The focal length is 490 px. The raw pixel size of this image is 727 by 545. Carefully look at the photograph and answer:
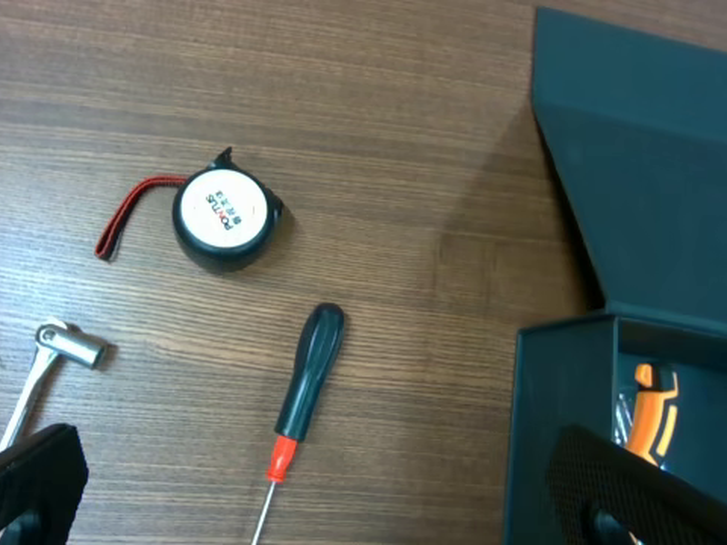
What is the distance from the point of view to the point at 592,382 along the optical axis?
24.4 centimetres

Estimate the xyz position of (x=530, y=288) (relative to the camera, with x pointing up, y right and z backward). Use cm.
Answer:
(-1.0, 10.6, -32.3)

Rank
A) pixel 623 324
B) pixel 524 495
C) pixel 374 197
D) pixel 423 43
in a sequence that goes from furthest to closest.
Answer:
pixel 423 43 → pixel 374 197 → pixel 524 495 → pixel 623 324

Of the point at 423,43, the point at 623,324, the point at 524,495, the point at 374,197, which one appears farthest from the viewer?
the point at 423,43

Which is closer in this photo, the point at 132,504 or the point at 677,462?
the point at 132,504

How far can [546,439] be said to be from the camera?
268 mm

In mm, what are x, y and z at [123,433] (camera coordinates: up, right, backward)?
(-86, -128, -251)

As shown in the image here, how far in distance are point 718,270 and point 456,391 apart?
15.0 centimetres

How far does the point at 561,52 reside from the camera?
36.9 centimetres

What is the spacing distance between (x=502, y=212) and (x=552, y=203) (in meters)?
0.04

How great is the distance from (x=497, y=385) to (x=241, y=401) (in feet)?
0.50

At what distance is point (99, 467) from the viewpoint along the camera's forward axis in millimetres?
245

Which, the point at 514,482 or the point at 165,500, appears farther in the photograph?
the point at 514,482

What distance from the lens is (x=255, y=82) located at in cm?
31.1

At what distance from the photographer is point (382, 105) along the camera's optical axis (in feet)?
1.08

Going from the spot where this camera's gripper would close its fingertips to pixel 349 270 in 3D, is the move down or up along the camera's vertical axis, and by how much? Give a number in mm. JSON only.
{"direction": "up", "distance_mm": 35}

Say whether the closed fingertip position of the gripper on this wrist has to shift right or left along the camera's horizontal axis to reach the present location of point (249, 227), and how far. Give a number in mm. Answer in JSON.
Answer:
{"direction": "left", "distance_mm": 50}

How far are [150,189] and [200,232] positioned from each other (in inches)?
2.52

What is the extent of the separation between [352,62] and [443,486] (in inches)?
10.73

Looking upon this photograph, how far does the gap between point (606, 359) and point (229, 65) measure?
274 millimetres

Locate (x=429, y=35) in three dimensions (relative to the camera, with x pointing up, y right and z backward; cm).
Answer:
(16.6, 4.5, -34.8)

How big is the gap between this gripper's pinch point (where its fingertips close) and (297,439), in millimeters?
174

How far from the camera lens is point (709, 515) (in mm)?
64

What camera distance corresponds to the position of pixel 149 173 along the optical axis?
0.930ft

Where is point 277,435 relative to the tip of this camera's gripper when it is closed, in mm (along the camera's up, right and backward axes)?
(-56, -38, -174)

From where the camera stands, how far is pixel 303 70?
1.053ft

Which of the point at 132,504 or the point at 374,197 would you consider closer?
the point at 132,504
